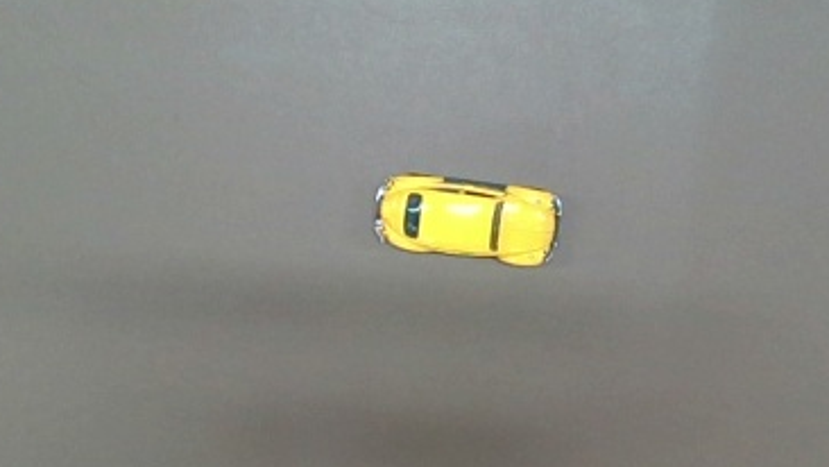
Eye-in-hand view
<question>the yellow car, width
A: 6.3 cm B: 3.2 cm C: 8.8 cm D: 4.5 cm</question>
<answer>D: 4.5 cm</answer>
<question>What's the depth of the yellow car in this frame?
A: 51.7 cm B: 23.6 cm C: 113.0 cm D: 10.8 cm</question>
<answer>A: 51.7 cm</answer>
